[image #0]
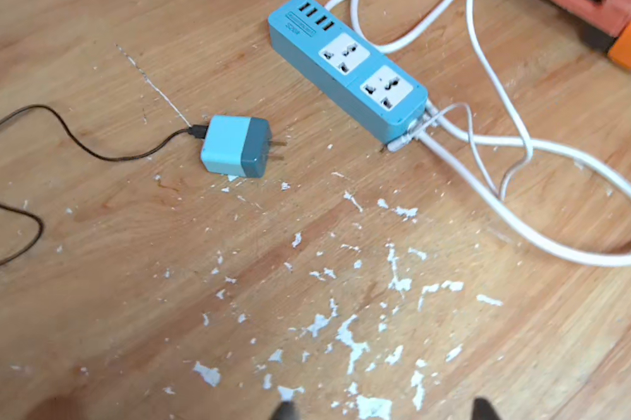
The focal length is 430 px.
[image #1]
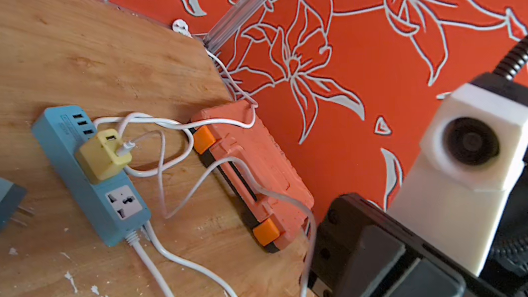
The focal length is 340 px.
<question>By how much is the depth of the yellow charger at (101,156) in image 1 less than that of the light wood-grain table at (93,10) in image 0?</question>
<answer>5.6 centimeters</answer>
